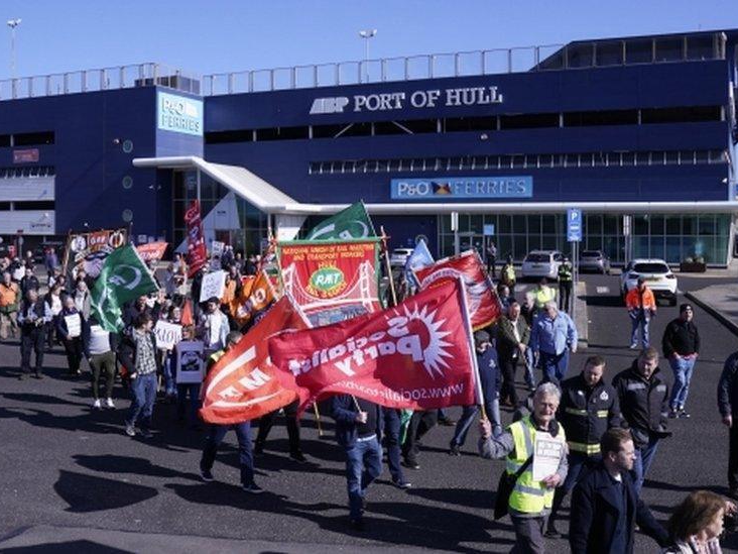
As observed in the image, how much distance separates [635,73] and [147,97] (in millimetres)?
28517

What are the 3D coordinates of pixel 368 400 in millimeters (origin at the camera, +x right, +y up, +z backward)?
(-5, -1075, -8622)

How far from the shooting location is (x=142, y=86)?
200ft

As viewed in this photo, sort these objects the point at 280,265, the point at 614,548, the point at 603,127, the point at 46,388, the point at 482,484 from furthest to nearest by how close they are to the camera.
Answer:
the point at 603,127, the point at 46,388, the point at 280,265, the point at 482,484, the point at 614,548

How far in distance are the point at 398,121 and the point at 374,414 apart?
49.7 metres

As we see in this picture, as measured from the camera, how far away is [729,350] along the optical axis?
888 inches

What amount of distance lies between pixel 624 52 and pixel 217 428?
48.2 m

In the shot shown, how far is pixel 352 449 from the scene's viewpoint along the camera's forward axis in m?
9.20

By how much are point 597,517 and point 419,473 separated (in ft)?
16.8

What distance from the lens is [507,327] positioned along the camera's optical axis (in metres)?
15.0

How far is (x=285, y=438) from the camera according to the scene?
13119mm

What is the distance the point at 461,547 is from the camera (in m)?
8.58

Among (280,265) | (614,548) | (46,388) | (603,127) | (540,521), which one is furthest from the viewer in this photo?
(603,127)

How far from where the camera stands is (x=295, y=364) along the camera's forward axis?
8.90m

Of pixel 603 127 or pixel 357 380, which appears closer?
pixel 357 380

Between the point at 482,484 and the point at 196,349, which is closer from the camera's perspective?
the point at 482,484

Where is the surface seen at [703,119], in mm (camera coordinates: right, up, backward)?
(17208, 8104, -51404)

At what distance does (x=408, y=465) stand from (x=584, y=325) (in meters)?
15.8

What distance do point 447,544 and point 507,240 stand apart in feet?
156

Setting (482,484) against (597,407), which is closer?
(597,407)

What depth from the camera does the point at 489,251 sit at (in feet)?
146

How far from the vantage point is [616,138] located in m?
53.0

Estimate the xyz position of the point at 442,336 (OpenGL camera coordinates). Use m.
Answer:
(0.63, -0.51, -8.49)
